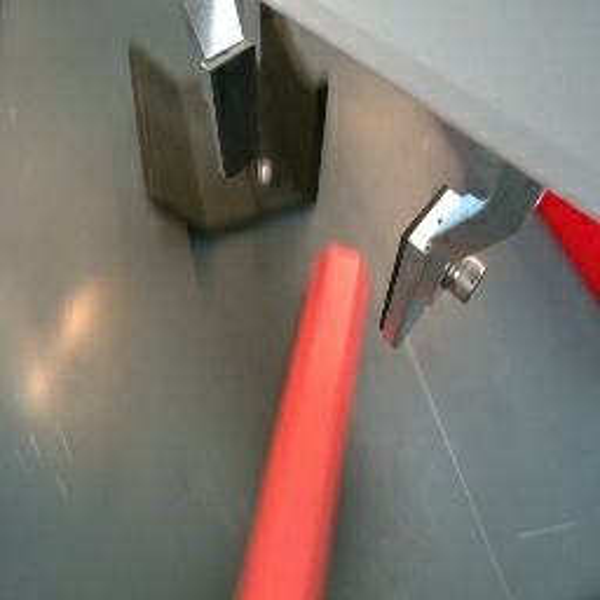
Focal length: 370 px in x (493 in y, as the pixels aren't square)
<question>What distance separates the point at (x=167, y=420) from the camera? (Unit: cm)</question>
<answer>19.6</answer>
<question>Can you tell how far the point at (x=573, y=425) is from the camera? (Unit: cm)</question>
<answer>20.3</answer>
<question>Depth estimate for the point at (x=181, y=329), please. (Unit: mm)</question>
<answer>217</answer>
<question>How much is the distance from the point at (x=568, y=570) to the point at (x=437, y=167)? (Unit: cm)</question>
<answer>20.2</answer>
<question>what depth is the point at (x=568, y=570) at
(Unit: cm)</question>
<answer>17.5</answer>
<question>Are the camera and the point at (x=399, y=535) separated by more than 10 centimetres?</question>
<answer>Yes</answer>
